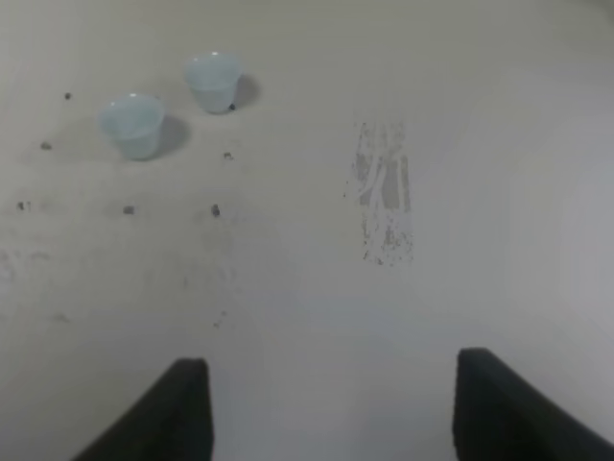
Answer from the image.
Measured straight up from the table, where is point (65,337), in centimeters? ~0.0 centimetres
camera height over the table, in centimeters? ~36.1 centimetres
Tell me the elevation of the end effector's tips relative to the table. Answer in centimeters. ~24.8 centimetres
